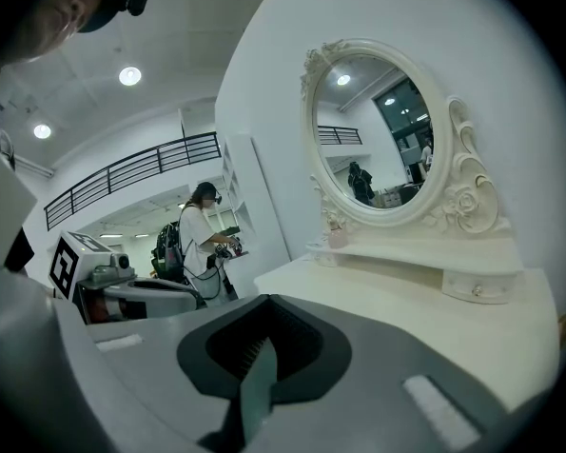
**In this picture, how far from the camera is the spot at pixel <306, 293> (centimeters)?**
Around 46.7 cm.

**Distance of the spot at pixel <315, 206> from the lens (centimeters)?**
Around 79.1 cm.

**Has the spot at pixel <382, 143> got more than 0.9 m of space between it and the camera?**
No.

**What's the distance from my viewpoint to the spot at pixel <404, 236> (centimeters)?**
Around 38.1 cm.

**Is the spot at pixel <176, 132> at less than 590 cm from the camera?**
Yes.

